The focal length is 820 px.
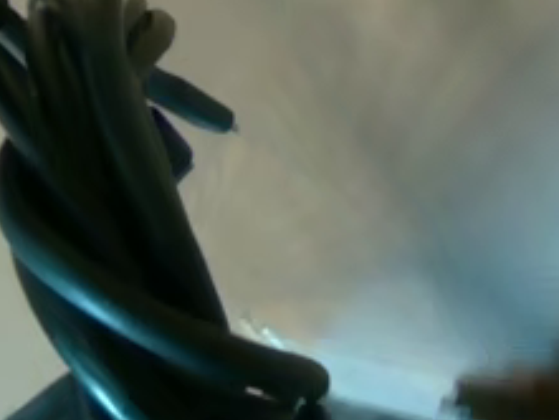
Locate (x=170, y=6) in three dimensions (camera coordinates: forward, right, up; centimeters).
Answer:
(37.5, -5.1, 9.5)

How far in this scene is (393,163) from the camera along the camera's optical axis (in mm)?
339

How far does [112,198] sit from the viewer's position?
9.8cm

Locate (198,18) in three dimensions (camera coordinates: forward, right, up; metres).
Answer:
(0.367, -0.037, 0.087)

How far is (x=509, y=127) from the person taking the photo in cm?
26.0

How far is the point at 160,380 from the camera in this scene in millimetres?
90

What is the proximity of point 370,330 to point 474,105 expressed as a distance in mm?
319

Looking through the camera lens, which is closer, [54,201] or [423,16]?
[54,201]

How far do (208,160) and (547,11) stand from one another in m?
0.34

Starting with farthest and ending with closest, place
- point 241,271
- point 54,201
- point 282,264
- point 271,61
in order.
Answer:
point 241,271 > point 282,264 > point 271,61 > point 54,201

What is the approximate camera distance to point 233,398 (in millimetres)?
89

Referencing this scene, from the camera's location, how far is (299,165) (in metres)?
0.42

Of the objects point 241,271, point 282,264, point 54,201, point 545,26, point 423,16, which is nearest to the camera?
point 54,201

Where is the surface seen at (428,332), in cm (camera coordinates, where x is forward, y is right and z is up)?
(47.7, 8.5, -6.9)

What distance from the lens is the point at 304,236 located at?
506 mm

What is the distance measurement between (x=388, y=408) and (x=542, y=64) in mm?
537

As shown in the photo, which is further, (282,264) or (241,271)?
(241,271)

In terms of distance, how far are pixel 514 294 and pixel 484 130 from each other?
0.11 metres

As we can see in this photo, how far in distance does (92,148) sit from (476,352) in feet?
1.24

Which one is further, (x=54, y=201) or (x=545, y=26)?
(x=545, y=26)

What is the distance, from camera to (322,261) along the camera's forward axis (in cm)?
52.3

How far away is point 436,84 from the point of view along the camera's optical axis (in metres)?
0.27
